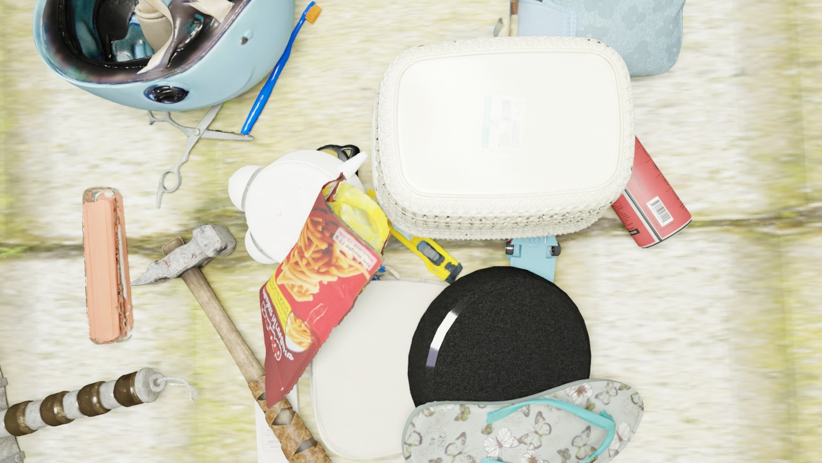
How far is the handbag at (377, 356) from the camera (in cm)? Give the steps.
Endpoints: (392, 276), (343, 457)
Physical size ≈ 20.5 cm
Size in the image = sqrt((392 - 343)^2 + (457 - 276)^2) = 188 px
Focal length ≈ 590 px
Distance = focal length * physical size / size in the image = 590 * 20.5 / 188 = 64.3 cm
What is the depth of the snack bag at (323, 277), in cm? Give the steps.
Endpoints: (385, 225), (276, 402)
Physical size ≈ 20.2 cm
Size in the image = sqrt((385 - 276)^2 + (402 - 225)^2) = 208 px
Distance = focal length * physical size / size in the image = 590 * 20.2 / 208 = 57.3 cm
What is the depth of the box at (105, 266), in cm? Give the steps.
Endpoints: (100, 187), (112, 343)
Physical size ≈ 18.2 cm
Size in the image = sqrt((112 - 100)^2 + (343 - 187)^2) = 156 px
Distance = focal length * physical size / size in the image = 590 * 18.2 / 156 = 68.8 cm
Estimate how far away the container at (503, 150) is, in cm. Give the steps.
Endpoints: (373, 137), (634, 137)
Physical size ≈ 23.7 cm
Size in the image = 634 - 373 = 261 px
Distance = focal length * physical size / size in the image = 590 * 23.7 / 261 = 53.6 cm
